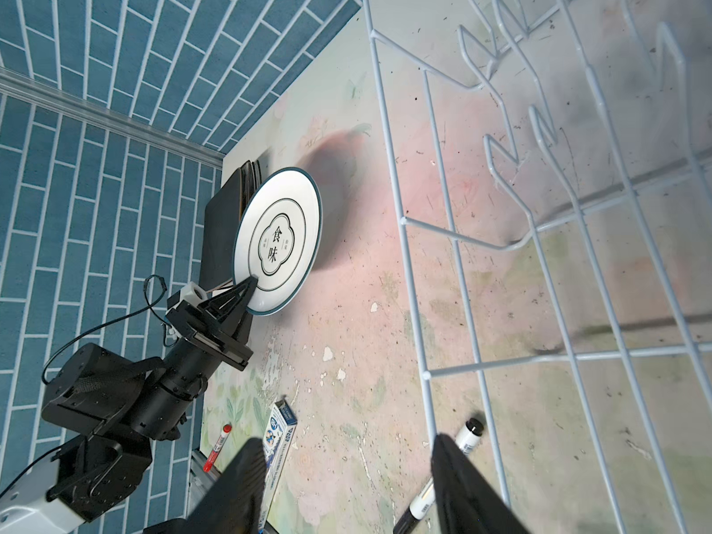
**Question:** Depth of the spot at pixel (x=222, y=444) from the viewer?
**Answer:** 598 mm

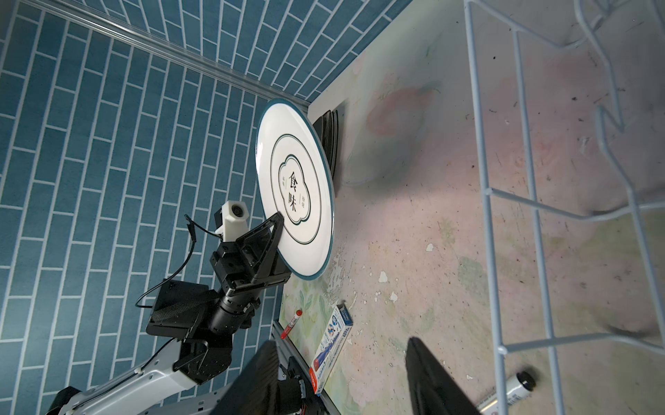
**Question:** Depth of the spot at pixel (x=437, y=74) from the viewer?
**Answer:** 343 mm

